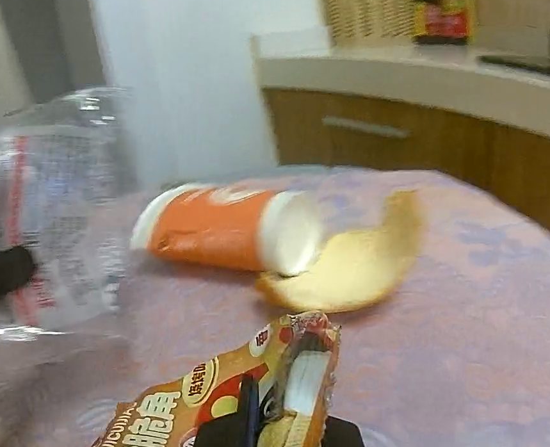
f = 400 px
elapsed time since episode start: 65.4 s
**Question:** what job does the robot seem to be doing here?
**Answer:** clearing trash off a table

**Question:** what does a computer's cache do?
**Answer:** It keeps recently or often used data close by so it can be fetched faster.

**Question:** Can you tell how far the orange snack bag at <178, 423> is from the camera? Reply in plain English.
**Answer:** Depth: 116 millimetres.

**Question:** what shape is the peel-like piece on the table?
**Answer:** curved, bent up at one end

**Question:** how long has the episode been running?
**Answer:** It's been running for 65.4 s.

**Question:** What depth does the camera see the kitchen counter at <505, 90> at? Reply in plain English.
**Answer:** 330 millimetres.

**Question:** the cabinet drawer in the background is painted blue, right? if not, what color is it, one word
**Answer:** Brown

